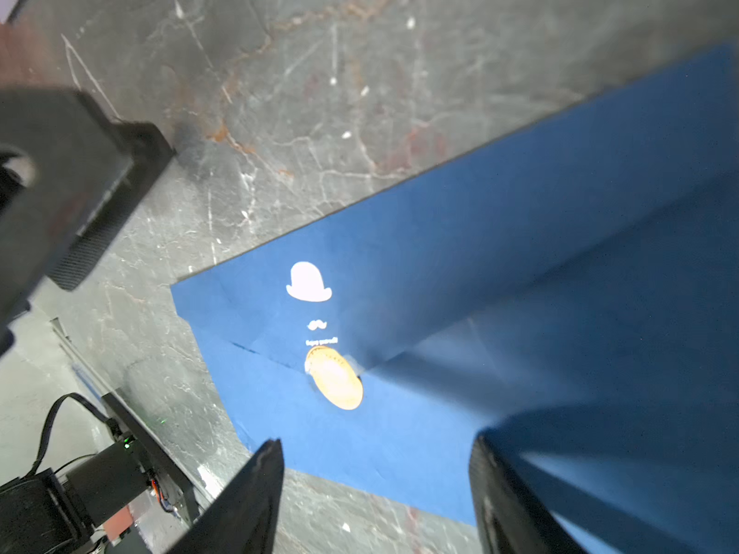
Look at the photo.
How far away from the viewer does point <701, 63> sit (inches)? 1.8 inches
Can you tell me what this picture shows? A close-up view past dark gripper fingers shows a blue, paper-like item with a white hat and moustache design and a gold oval on a worn grey surface, with some dark equipment and wires at the left.
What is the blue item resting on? The blue item is lying on a scuffed grey surface.
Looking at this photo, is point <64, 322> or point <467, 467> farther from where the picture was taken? point <64, 322>
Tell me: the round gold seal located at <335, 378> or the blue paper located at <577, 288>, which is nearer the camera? the blue paper
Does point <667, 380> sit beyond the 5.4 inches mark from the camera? no
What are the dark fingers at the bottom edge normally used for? They are normally used for gripping and picking up objects.
